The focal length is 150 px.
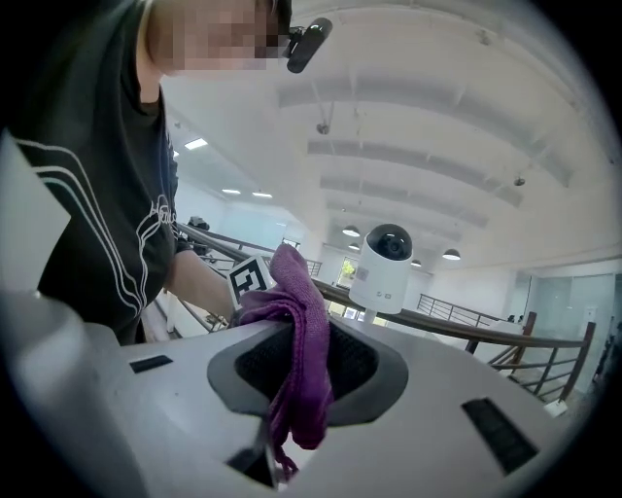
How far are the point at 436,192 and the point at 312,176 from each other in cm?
385.1

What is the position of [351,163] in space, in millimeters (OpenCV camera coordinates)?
(1100, -2252, 3676)

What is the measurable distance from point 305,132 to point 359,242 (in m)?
5.697

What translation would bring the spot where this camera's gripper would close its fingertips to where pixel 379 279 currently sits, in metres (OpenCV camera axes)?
(0.098, -0.007, 0.078)

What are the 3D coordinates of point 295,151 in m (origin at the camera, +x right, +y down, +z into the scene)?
(-0.402, -2.437, 3.407)

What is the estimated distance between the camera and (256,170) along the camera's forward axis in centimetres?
266.3

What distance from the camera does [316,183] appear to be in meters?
5.041

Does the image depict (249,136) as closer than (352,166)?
Yes

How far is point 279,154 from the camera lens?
2.984m

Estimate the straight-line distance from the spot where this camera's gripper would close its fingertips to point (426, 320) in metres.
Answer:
1.054

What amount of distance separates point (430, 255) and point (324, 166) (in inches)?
241.27

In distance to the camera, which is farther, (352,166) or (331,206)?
(331,206)

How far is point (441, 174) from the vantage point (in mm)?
2541

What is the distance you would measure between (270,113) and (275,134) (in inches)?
18.10

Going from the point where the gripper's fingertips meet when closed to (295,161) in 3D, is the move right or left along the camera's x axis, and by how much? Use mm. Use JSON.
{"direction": "left", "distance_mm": 408}

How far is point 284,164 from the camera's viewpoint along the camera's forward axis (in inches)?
129.49

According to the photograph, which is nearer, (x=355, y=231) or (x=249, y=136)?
(x=249, y=136)

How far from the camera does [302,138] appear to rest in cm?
321.1

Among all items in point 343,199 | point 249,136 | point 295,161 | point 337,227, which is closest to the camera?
point 249,136

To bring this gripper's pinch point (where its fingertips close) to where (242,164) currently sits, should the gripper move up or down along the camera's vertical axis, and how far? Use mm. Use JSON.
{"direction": "up", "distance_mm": 1519}

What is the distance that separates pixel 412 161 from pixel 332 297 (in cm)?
364.8

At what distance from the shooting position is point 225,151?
6.331ft

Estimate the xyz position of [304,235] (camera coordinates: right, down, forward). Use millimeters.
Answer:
(-300, -421, 6429)

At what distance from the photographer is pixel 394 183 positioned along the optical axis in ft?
12.454

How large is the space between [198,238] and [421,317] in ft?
6.710

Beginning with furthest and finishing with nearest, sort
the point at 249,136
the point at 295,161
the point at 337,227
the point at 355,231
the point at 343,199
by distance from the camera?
1. the point at 337,227
2. the point at 343,199
3. the point at 355,231
4. the point at 295,161
5. the point at 249,136

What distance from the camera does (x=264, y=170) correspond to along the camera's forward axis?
112.87 inches
